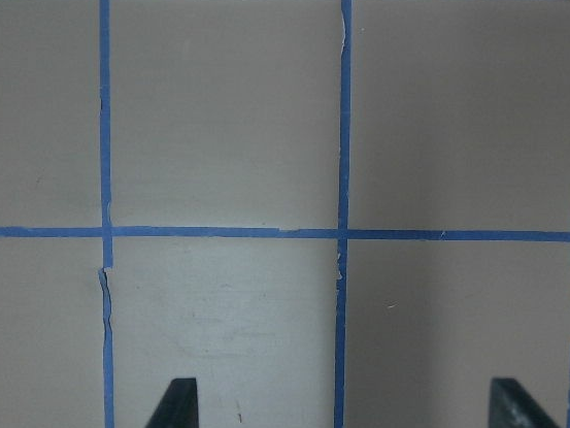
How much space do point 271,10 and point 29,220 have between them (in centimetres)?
32.6

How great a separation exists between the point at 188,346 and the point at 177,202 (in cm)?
15.0

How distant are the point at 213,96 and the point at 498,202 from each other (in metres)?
0.31

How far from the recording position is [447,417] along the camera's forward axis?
49.0 cm

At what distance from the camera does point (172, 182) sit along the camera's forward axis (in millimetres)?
491

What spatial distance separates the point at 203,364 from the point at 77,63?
0.33 m

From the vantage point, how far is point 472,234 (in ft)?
1.56

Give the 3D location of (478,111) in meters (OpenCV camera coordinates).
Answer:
(0.193, -0.102, 0.468)

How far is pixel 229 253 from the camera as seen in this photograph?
49.2 centimetres

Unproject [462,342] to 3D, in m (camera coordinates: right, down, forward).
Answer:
(0.183, 0.133, 0.484)

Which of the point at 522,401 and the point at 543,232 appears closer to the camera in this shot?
the point at 522,401

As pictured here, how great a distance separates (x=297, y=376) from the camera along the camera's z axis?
0.50m

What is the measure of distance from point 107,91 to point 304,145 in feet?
0.68

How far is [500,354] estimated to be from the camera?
48.2 cm

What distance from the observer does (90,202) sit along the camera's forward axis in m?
0.50

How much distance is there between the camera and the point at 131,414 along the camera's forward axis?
50.9 centimetres

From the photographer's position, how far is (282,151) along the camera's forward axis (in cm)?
48.2

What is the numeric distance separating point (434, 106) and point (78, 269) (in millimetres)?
399

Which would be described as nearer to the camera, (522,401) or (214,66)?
(522,401)

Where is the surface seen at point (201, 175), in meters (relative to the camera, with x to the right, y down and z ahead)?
(-0.085, -0.039, 0.489)

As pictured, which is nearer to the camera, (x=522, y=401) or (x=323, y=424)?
(x=522, y=401)
